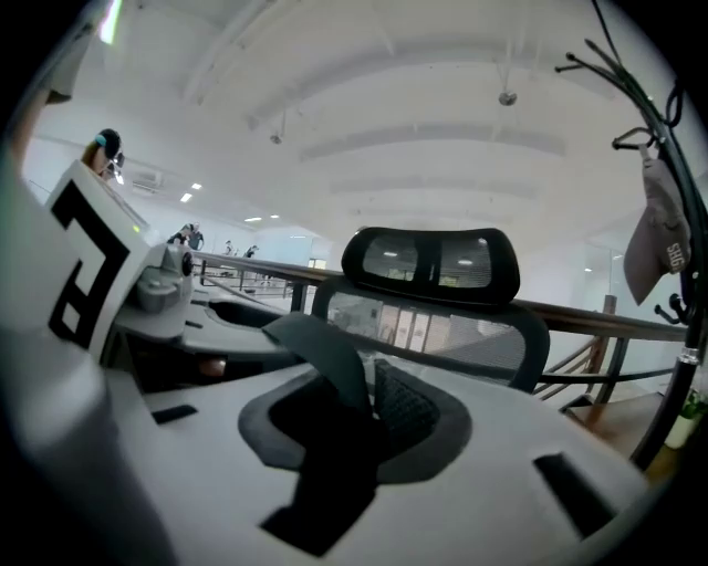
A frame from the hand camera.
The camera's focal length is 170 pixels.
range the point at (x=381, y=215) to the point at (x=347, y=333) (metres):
4.96
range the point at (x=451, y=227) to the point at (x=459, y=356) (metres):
5.13
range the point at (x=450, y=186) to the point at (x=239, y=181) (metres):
5.25
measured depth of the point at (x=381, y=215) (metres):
4.85
